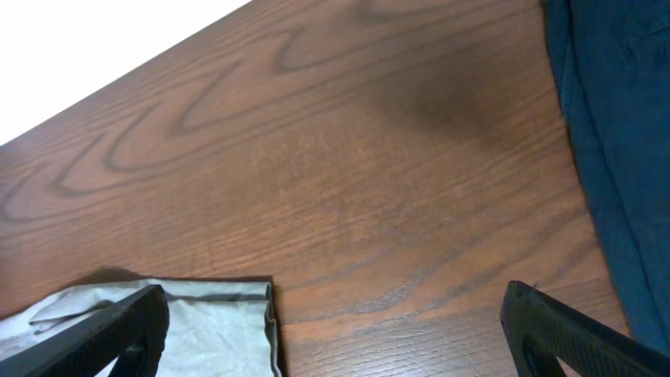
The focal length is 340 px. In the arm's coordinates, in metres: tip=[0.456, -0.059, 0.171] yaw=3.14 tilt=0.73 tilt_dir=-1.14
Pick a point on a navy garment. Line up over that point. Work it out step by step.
Navy garment: at (608, 35)
Where the gripper would land: (415, 281)
Gap right in the picture ≈ 0.141 m
Gap up in the picture ≈ 0.168 m
Picture right, in the arm's axes = (cos(yaw), sin(yaw)) = (cos(3.14), sin(3.14)) = (-1.000, 0.002)
Picture up, in the arm's axes = (-sin(yaw), cos(yaw)) = (-0.002, -1.000)
Move = gap right * picture right + gap up * picture up = 0.141 * (-1.000, 0.002) + 0.168 * (-0.002, -1.000) = (-0.141, -0.168) m
New position = tip + move = (0.456, -0.059) + (-0.141, -0.168) = (0.315, -0.227) m
Distance to move = sqrt((-0.141)^2 + (-0.168)^2) = 0.219 m
Lined up before moving (within 0.02 m)? 0.219 >= 0.02, so no
